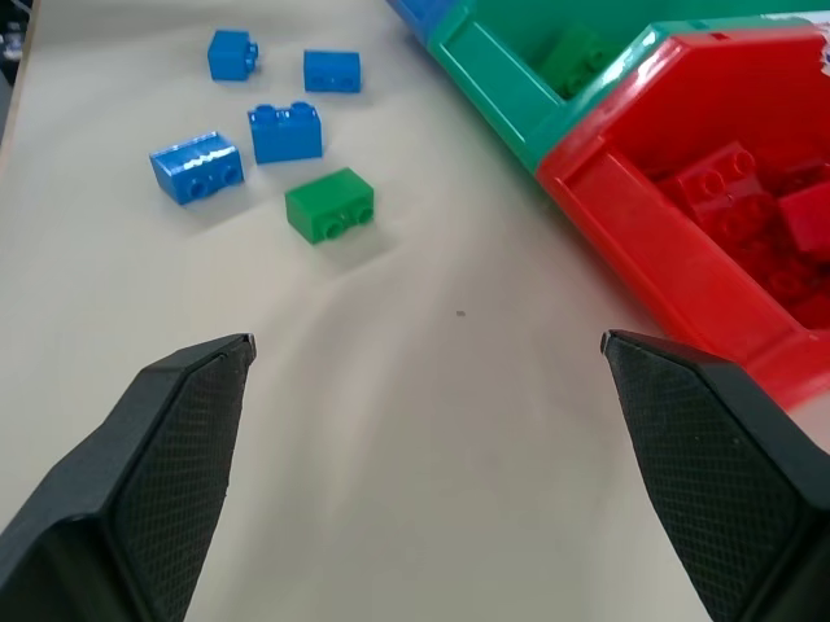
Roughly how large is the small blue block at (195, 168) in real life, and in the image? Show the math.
True size ≈ 3.5 cm
Edge pixels: (158, 183), (238, 153)
Apparent size = sqrt((238 - 158)^2 + (183 - 153)^2) = 85 px
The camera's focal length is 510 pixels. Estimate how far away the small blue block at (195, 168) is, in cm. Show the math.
Depth = focal length * true size / apparent size = 510 * 3.5 / 85 = 21.0 cm
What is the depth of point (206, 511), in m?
0.077
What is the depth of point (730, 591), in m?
0.066
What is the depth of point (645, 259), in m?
0.173
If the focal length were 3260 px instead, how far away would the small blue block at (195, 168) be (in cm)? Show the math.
Depth = focal length * true size / apparent size = 3260 * 3.5 / 85 = 134.2 cm
